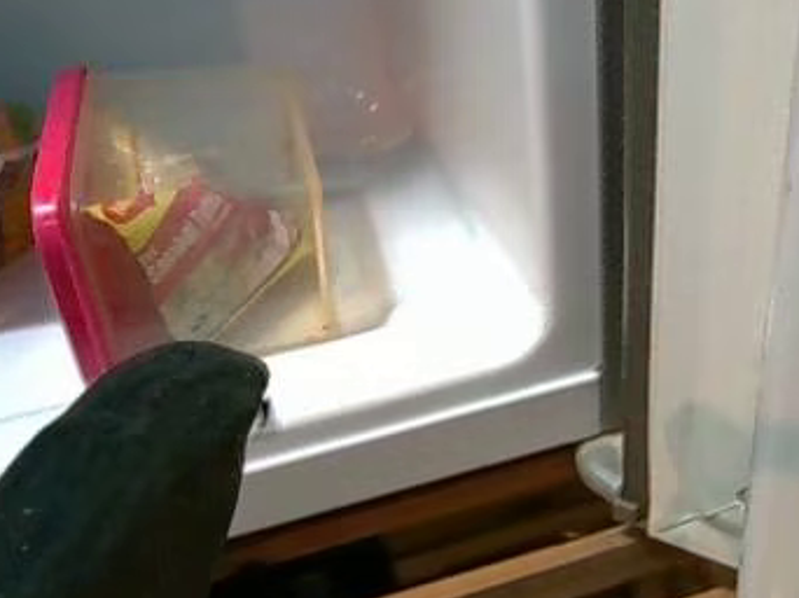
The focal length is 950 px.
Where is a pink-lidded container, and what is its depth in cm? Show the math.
Position in the image: (176, 181)
Endpoints: (36, 231), (320, 188)
Size in the image = √((320 - 36)² + (231 - 188)²) = 287 px
Real size ≈ 7.9 cm
Distance from the camera = focal length × real size / size in the image = 950 × 7.9 / 287 = 26.1 cm
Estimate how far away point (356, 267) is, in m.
0.281
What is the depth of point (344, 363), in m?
0.246
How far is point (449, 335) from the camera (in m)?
0.249
